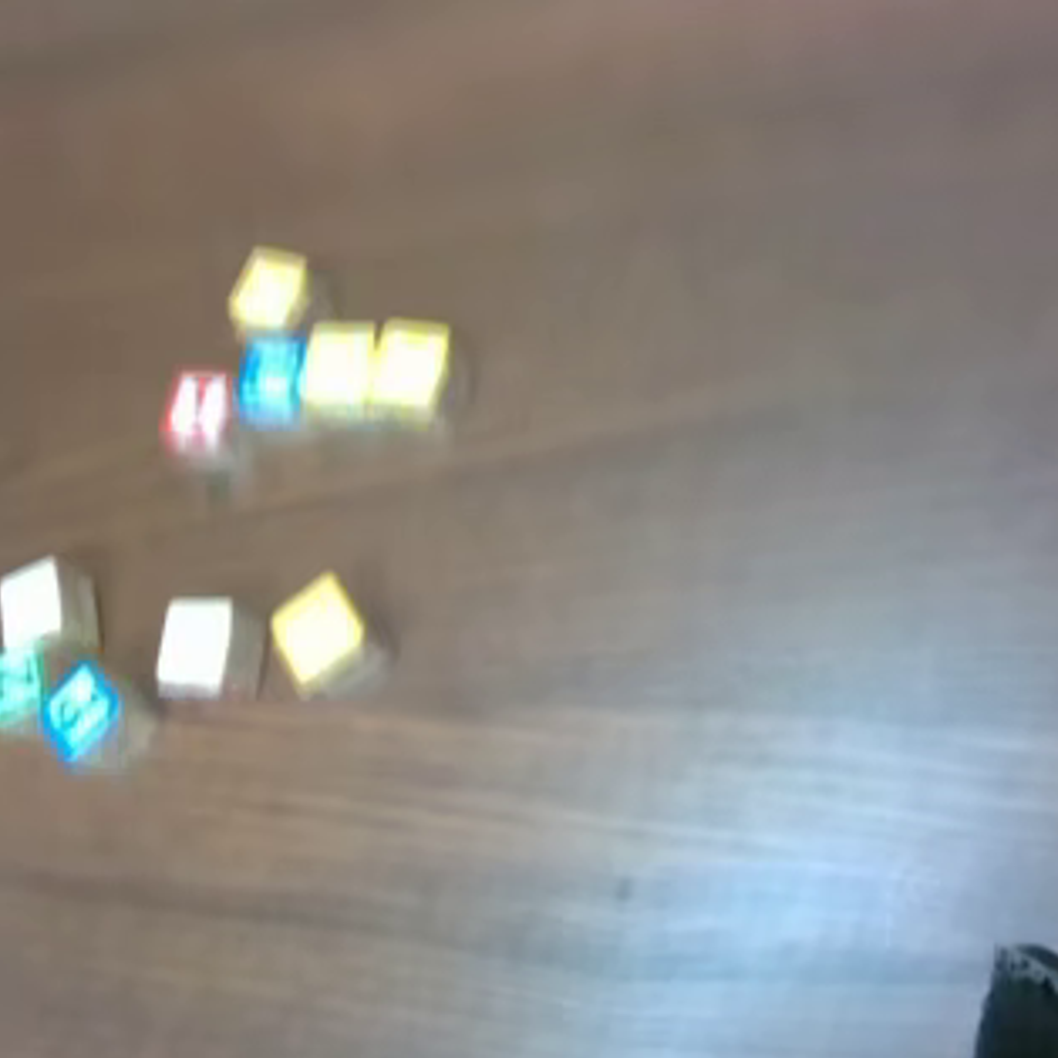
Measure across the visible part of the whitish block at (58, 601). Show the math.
Physical size ≈ 3.8 cm
Endpoints: (3, 604), (94, 600)
Size in the image = √((94 - 3)² + (604 - 600)²) = 91 px
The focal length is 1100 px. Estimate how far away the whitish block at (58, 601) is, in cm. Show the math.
Depth = focal length · physical size / size in the image = 1100 · 3.8 / 91 = 45.9 cm
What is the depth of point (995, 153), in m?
0.420
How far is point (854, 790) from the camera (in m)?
0.359
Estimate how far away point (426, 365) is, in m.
0.436
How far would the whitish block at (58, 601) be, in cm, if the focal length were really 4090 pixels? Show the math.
Depth = focal length · physical size / size in the image = 4090 · 3.8 / 91 = 170.8 cm
